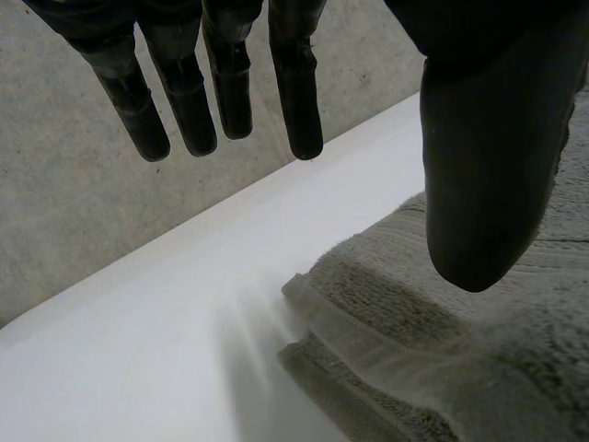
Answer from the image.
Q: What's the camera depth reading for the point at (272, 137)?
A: 66.2 cm
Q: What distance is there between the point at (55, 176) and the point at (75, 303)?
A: 20.6 cm
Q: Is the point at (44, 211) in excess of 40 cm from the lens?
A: yes
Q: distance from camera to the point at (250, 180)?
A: 66.4 cm
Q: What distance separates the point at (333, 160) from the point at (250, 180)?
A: 17.3 cm
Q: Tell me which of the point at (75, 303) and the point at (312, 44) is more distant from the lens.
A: the point at (312, 44)
